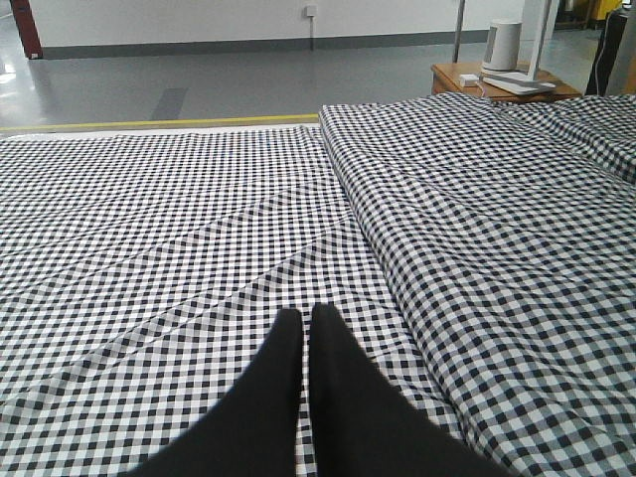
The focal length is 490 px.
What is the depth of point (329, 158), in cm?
129.6
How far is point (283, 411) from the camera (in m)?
0.073
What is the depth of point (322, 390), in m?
0.089
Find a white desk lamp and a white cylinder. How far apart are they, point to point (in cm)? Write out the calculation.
White desk lamp: at (522, 83), depth: about 177.1 cm
White cylinder: at (502, 49), depth: about 190.3 cm
Gap in the image plane: about 17.1 cm
Depth gap = 190.3 - 177.1 = 13.2 cm
Total distance = sqrt(gap in the image plane^2 + depth gap^2) = sqrt(17.1^2 + 13.2^2) = 21.6 cm
